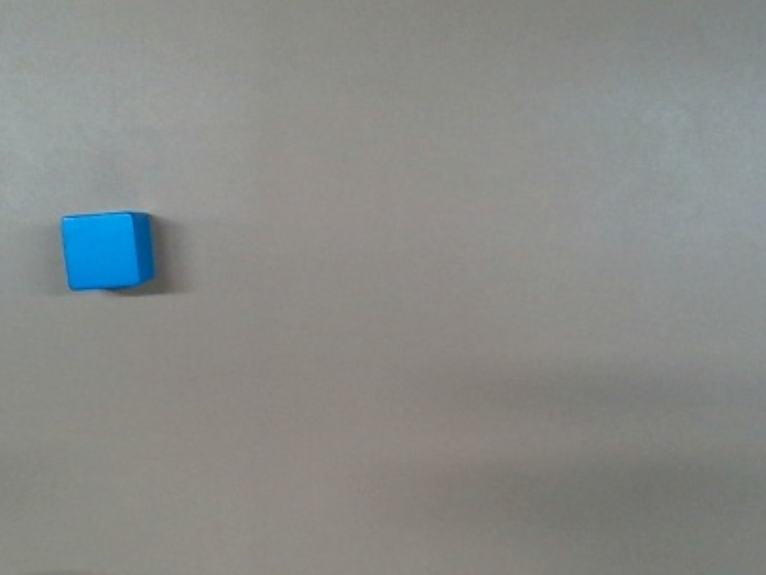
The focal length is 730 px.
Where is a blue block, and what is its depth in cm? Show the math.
Location: (106, 247)
Endpoints: (105, 213), (111, 287)
Apparent size = √((111 − 105)² + (287 − 213)²) = 74 px
Actual size ≈ 4.9 cm
Distance = focal length × actual size ÷ apparent size = 730 × 4.9 ÷ 74 = 48.3 cm
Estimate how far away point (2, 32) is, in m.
0.504
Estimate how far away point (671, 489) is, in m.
0.568
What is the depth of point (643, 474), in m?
0.565
